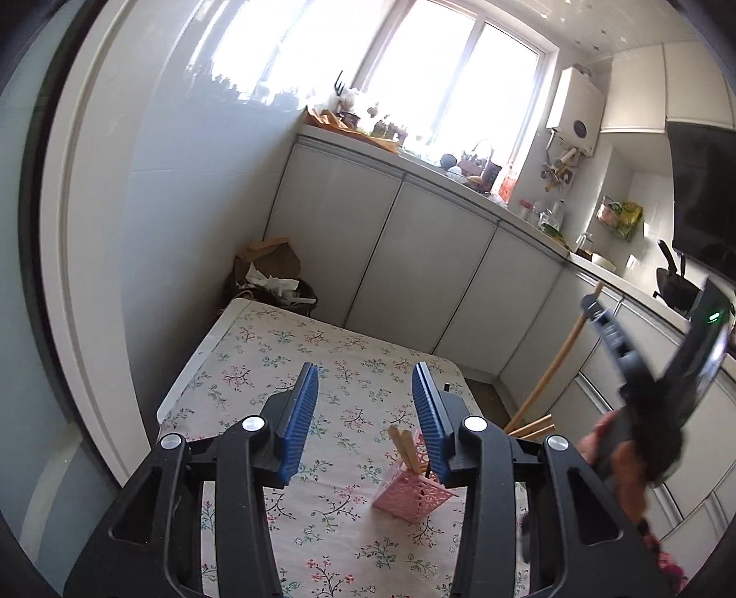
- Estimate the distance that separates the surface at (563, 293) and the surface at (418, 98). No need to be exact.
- Approx. 1.31 metres
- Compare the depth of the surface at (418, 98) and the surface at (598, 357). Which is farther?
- The surface at (418, 98)
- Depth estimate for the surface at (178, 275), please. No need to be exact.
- Approx. 0.46 metres
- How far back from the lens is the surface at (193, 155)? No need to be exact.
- Approx. 0.35 metres
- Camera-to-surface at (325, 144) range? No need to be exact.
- Approx. 0.85 metres
